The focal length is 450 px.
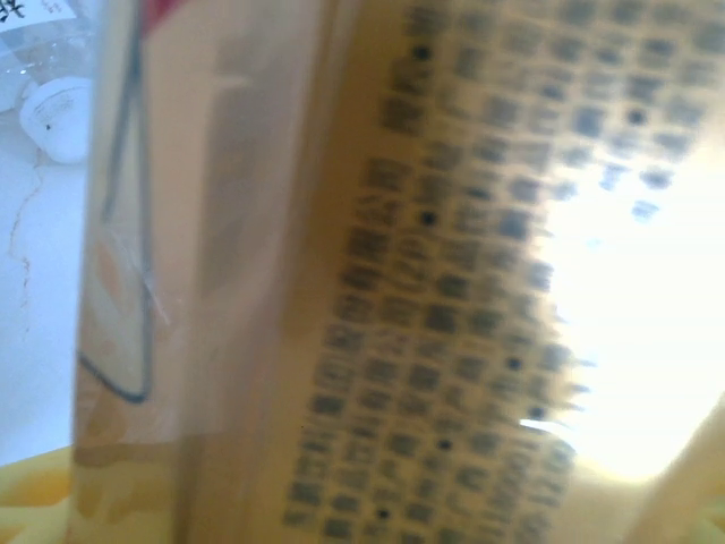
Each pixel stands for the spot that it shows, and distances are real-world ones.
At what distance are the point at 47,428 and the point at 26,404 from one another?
0.01 metres

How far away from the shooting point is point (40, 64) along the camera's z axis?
0.20 meters

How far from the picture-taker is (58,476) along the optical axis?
0.07 m

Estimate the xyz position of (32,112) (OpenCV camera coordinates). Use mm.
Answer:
(-145, -69, 193)

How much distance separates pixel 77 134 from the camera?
0.20 m

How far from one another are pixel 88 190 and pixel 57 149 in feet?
0.09

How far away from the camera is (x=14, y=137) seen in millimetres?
220

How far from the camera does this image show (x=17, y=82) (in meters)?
0.20

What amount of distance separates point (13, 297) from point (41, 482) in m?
0.17

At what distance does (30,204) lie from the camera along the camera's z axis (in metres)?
0.21

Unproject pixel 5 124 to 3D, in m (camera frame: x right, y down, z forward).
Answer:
(-0.178, -0.073, 0.220)

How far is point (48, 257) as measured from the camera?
209 mm

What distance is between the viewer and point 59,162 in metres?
0.22

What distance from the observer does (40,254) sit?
8.18 inches

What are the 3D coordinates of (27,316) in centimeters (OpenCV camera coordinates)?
(-15.1, 2.0, 19.8)
